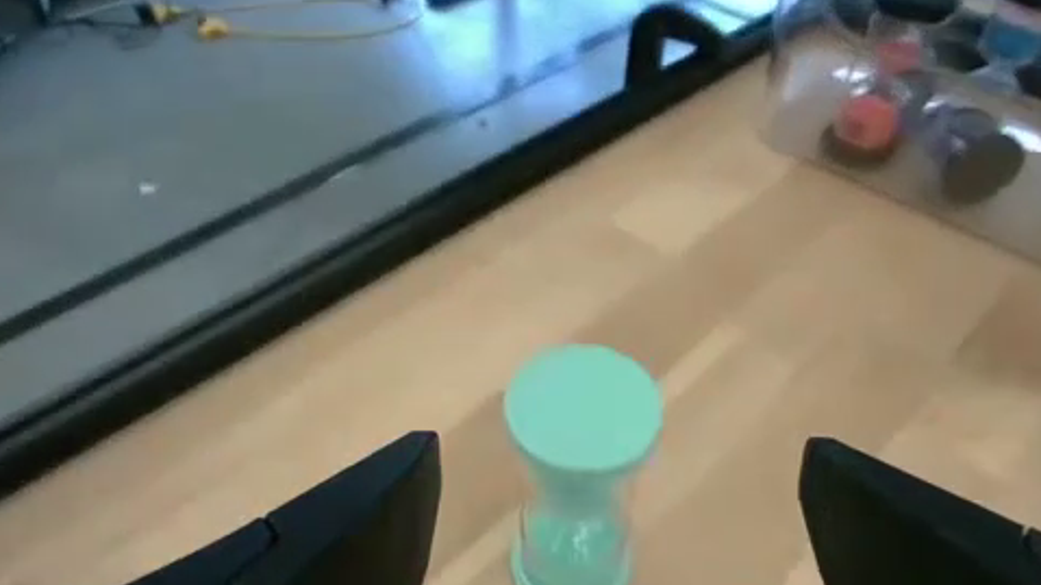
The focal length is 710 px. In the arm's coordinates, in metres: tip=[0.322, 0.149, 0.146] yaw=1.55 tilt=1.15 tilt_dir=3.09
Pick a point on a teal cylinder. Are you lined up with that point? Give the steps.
Teal cylinder: pixel (581, 477)
Where the gripper would land if lowered straight down: below the picture
Gap right in the picture: about 0.001 m
Gap up in the picture: about 0.042 m
Picture right, in the arm's axes = (cos(yaw), sin(yaw)) = (cos(1.55), sin(1.55)) = (0.021, 1.000)
Picture up, in the arm's axes = (-sin(yaw), cos(yaw)) = (-1.000, 0.021)
Move = gap right * picture right + gap up * picture up = 0.001 * (0.021, 1.000) + 0.042 * (-1.000, 0.021) = (-0.042, 0.002) m
New position = tip + move = (0.322, 0.149) + (-0.042, 0.002) = (0.280, 0.151) m
Distance to move = sqrt((-0.042)^2 + 0.002^2) = 0.042 m
Lined up (within 0.02 m)? 0.042 >= 0.02, so no
